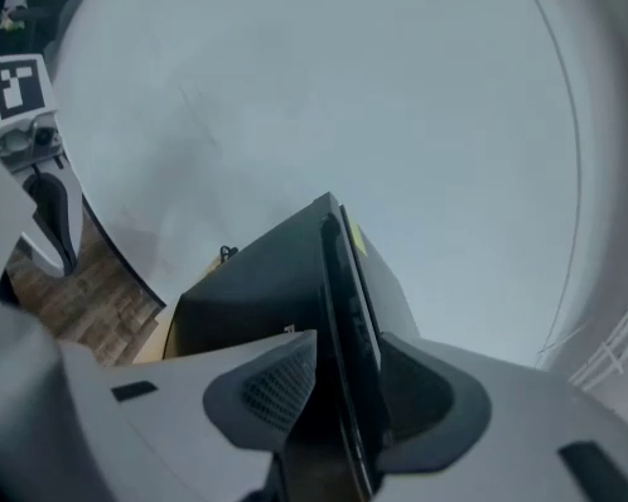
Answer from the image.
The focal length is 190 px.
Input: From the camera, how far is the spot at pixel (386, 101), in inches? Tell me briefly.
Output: Maybe 15.0 inches.
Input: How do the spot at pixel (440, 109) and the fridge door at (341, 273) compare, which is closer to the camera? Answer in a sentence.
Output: I'd say the fridge door at (341, 273).
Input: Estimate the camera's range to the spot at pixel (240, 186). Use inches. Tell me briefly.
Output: Depth: 22.3 inches.
